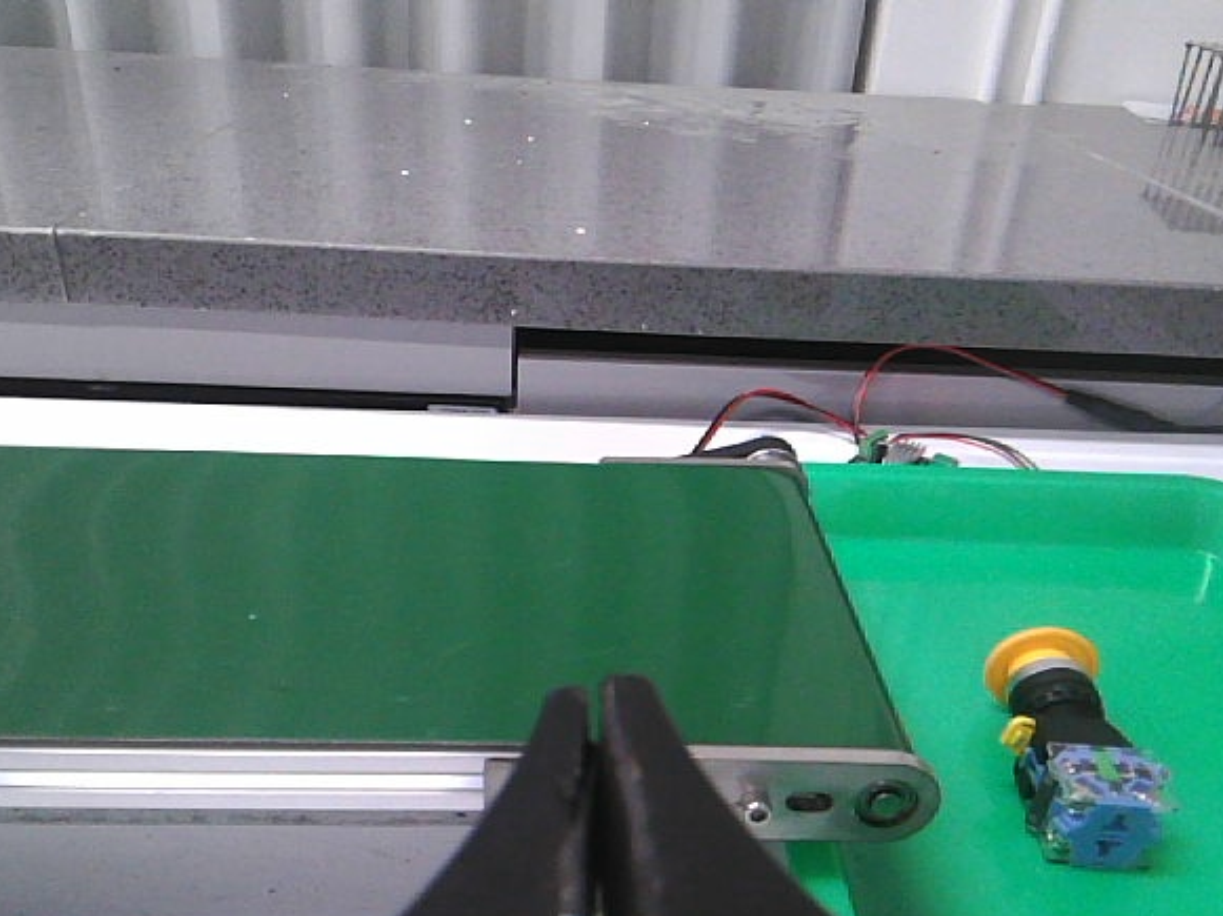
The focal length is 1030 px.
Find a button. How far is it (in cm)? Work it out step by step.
Pixel: (1072, 740)
Opposite edges: (1047, 625), (1116, 869)
Span in pixels = √((1116 − 1047)² + (869 − 625)²) = 254 px
True span ≈ 8.0 cm
Depth = focal length × true span / span in pixels = 1030 × 8.0 / 254 = 32.4 cm
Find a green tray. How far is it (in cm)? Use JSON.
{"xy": [1104, 546], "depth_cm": 47.1}
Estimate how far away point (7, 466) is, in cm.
36.2
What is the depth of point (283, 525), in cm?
33.7
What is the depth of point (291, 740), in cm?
25.6
